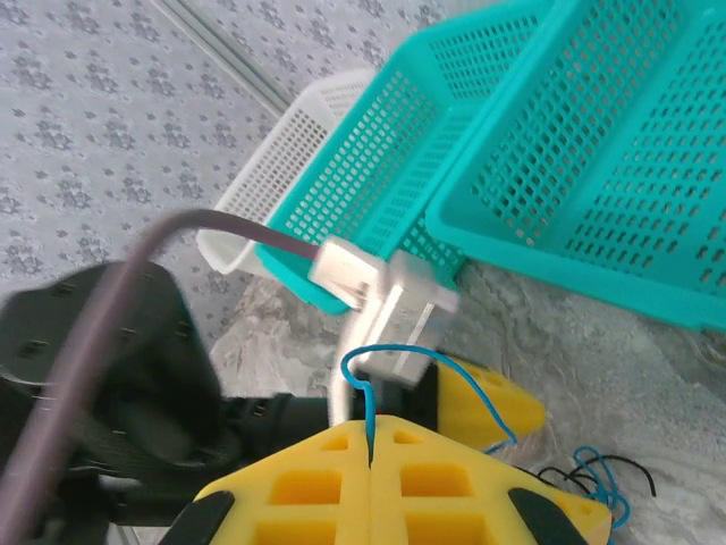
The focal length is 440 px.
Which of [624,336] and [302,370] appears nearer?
[624,336]

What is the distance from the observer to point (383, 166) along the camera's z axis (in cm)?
58.9

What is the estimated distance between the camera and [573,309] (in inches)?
12.96

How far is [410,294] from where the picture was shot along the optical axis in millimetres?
157

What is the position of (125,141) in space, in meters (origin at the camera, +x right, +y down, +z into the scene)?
(-0.380, -0.209, 0.698)

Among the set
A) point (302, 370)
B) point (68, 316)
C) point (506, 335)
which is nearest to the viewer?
point (68, 316)

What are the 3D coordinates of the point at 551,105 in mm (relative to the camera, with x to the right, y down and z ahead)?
(151, -136, 355)

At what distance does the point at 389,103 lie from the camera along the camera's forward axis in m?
0.577

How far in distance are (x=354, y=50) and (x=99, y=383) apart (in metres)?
0.657

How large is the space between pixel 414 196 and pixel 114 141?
0.487m

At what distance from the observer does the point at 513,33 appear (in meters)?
0.444

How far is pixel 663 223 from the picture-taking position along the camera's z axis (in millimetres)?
312

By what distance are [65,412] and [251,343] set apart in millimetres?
532

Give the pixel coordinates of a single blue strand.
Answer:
(360, 385)

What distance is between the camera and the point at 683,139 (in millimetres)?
339

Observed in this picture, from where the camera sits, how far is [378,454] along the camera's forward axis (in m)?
0.074

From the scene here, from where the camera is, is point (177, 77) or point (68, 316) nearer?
point (68, 316)

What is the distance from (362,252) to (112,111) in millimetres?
682
